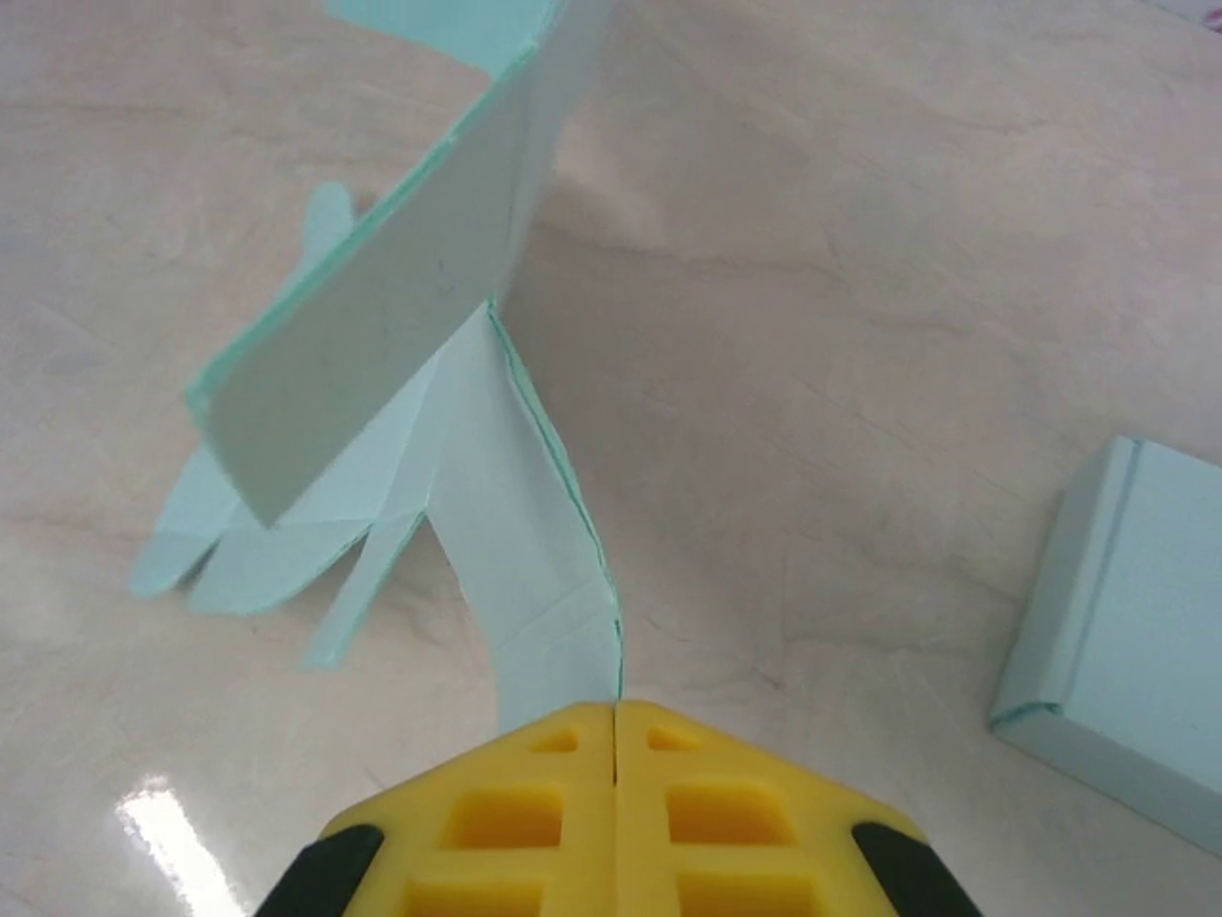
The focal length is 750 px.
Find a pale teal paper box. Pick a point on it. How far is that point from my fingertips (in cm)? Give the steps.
Where the fingertips would meet: pixel (614, 744), depth ≈ 9.3 cm
Pale teal paper box: pixel (1110, 696), depth ≈ 21.5 cm
Forward = object depth − fingertip depth = 21.5 − 9.3 = 12.2 cm
Right of the fingertips ≈ 14.6 cm
Down from the fingertips ≈ 3.3 cm
Total distance = √(forward² + right² + down²) = √(12.2² + 14.6² + 3.3²) = 19.3 cm
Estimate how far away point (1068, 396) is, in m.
0.306
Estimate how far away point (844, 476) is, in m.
0.296
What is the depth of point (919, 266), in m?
0.339
